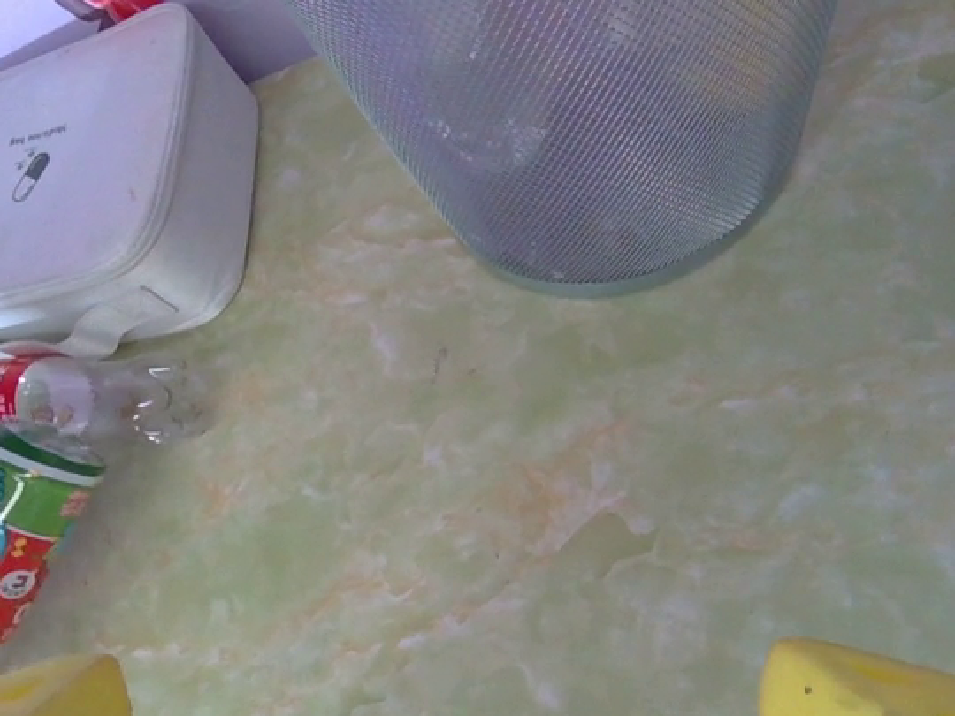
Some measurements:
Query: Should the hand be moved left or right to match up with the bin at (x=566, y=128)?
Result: Right.
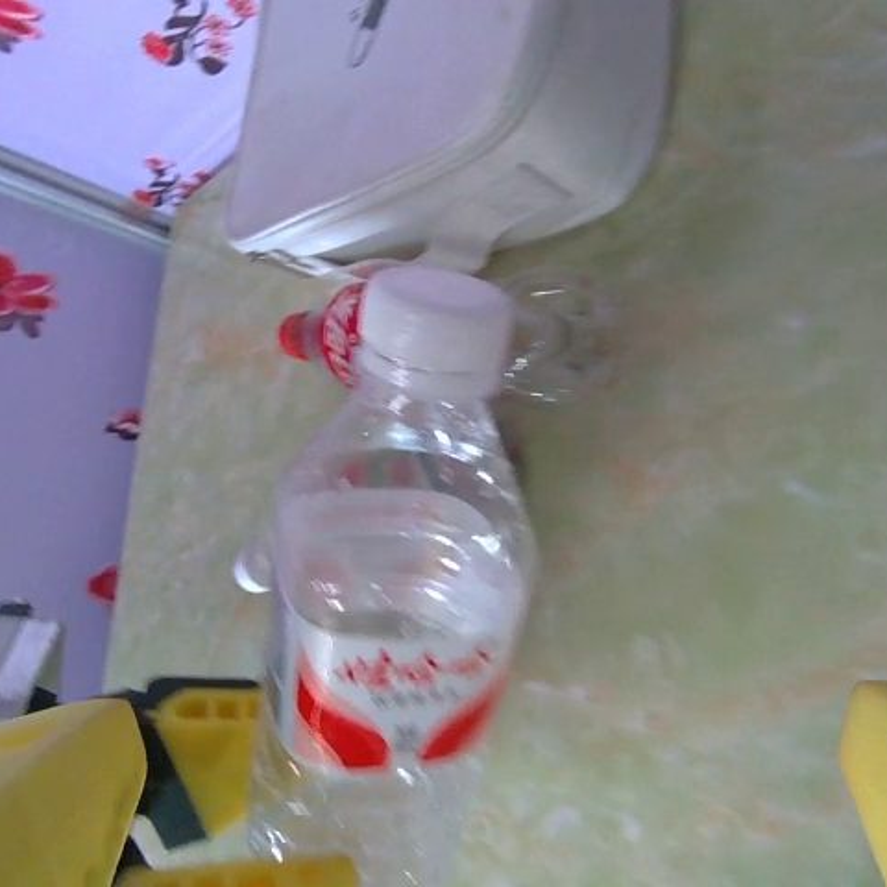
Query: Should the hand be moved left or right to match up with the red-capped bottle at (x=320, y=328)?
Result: Left.
